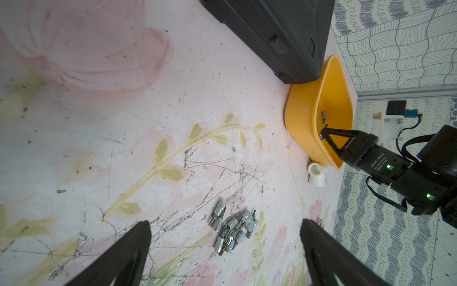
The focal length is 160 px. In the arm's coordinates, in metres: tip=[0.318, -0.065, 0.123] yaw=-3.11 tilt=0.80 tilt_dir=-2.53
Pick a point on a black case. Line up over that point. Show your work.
Black case: at (283, 29)
Spot straight below the gripper: (162, 183)
Gap right in the picture ≈ 0.120 m
Gap up in the picture ≈ 0.165 m
Picture right, in the arm's axes = (cos(yaw), sin(yaw)) = (cos(-3.11), sin(-3.11)) = (-1.000, -0.032)
Picture up, in the arm's axes = (-sin(yaw), cos(yaw)) = (0.032, -1.000)
Move = gap right × picture right + gap up × picture up = 0.120 × (-1.000, -0.032) + 0.165 × (0.032, -1.000) = (-0.115, -0.169) m
Goal = tip + move = (0.318, -0.065) + (-0.115, -0.169) = (0.203, -0.234) m
Distance to move = √((-0.115)² + (-0.169)²) = 0.204 m
Lined up before moving (within 0.02 m)? 0.204 ≥ 0.02, so no
